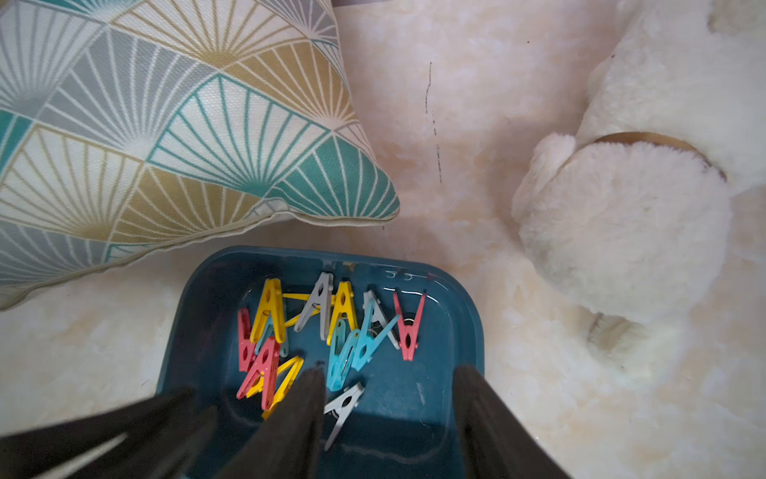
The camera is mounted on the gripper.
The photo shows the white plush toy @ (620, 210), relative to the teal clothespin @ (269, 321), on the right.
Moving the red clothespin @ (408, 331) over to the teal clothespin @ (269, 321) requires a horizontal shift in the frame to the left.
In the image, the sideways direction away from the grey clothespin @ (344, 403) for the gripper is right.
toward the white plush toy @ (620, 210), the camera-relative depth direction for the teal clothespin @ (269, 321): closer
